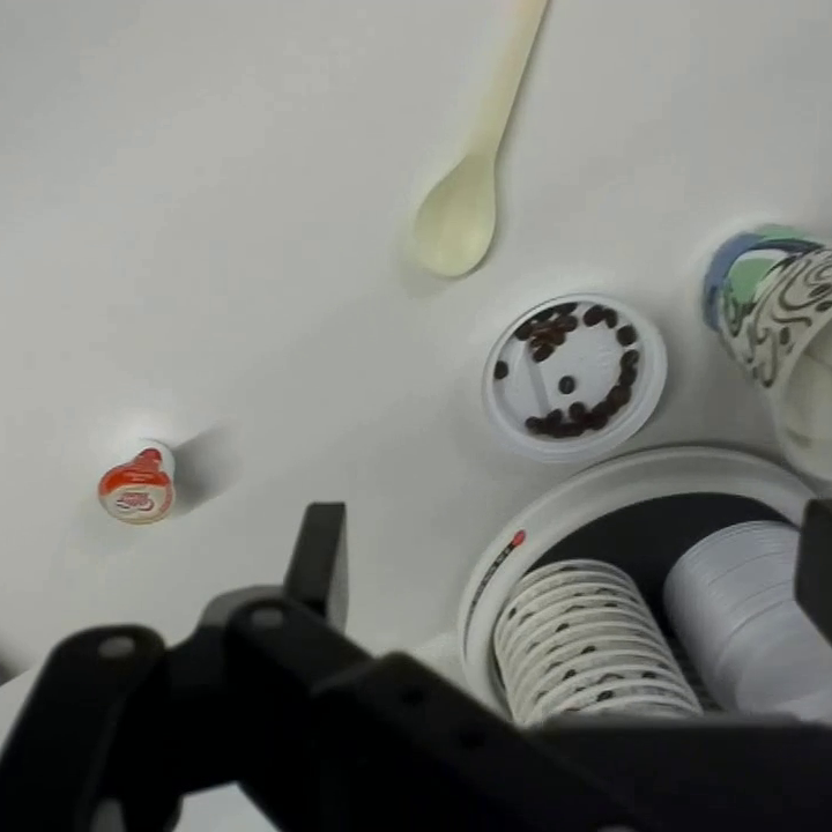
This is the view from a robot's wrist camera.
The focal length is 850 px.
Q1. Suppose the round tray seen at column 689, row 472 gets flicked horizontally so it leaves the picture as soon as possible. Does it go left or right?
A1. right

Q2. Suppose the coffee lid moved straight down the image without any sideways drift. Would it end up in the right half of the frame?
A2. yes

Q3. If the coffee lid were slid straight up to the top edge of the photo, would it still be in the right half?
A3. yes

